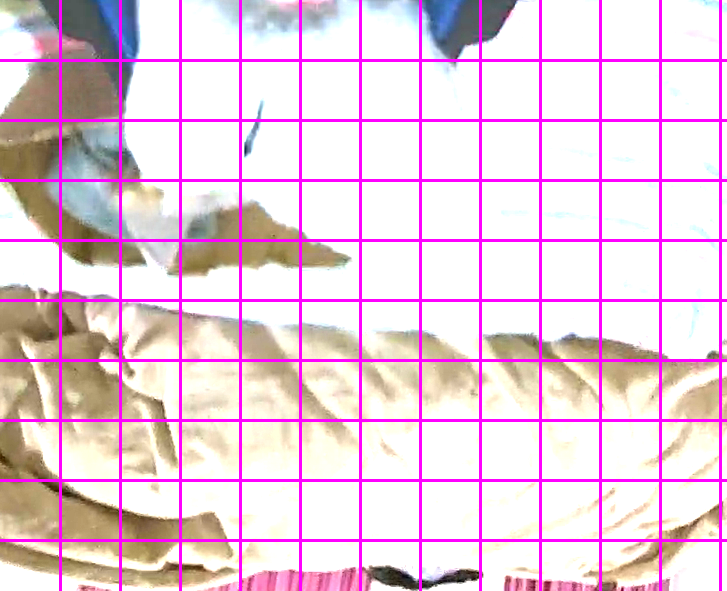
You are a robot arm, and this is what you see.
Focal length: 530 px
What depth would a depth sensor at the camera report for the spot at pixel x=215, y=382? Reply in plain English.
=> In this image, the depth of the spot at pixel x=215, y=382 is roughly 45.8 centimeters.
